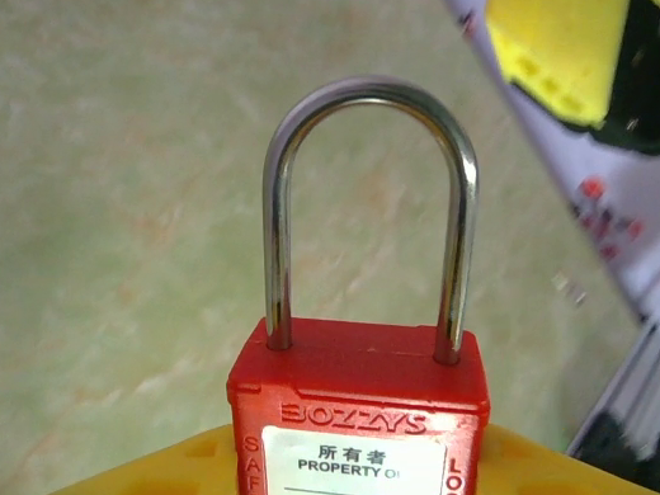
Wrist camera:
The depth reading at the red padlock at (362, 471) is 0.074 m.
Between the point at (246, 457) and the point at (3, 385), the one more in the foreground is the point at (246, 457).
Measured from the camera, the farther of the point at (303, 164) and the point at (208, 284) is the point at (303, 164).
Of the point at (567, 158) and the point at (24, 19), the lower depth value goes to the point at (24, 19).
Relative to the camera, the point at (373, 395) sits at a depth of 0.070 m.
